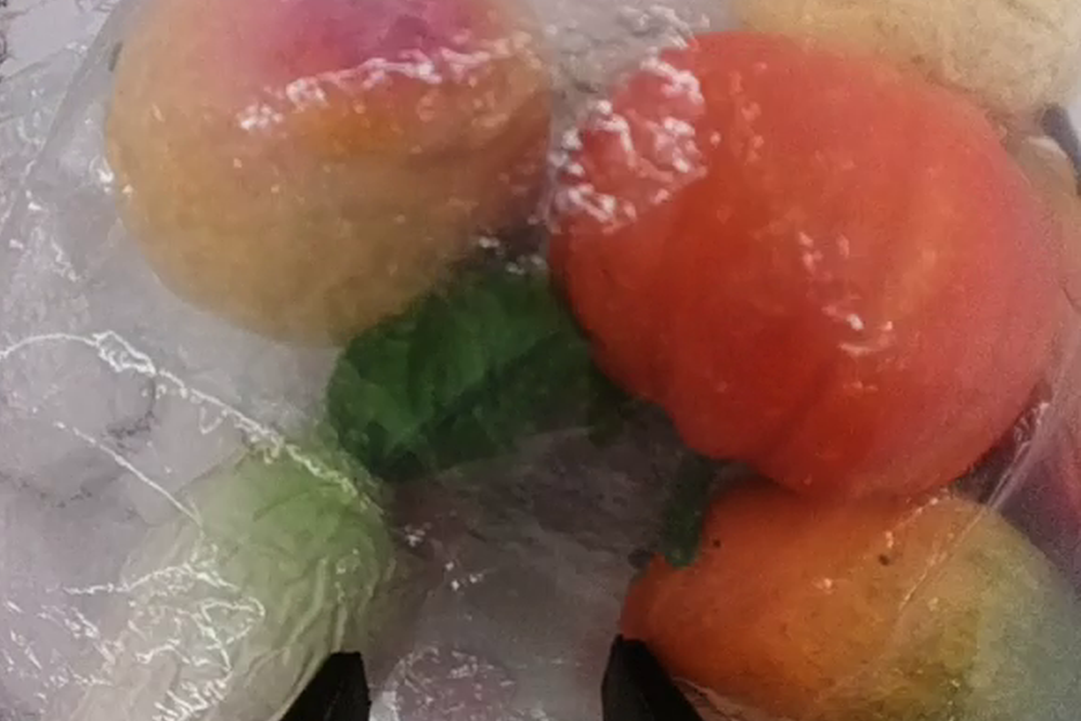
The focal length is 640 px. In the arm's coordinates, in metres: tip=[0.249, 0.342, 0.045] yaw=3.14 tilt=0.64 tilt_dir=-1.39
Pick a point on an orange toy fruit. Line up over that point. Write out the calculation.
Orange toy fruit: pixel (807, 255)
Spot straight below the gripper: (505, 625)
Error right in the picture ≈ 0.041 m
Error up in the picture ≈ 0.056 m
Picture right, in the arm's axes = (cos(yaw), sin(yaw)) = (cos(3.14), sin(3.14)) = (-1.000, 0.002)
Picture up, in the arm's axes = (-sin(yaw), cos(yaw)) = (-0.002, -1.000)
Move = error right × picture right + error up × picture up = 0.041 × (-1.000, 0.002) + 0.056 × (-0.002, -1.000) = (-0.041, -0.056) m
Goal = tip + move = (0.249, 0.342) + (-0.041, -0.056) = (0.208, 0.286) m
Distance to move = √((-0.041)² + (-0.056)²) = 0.069 m
Lined up already (within 0.02 m)? 0.069 ≥ 0.02, so no
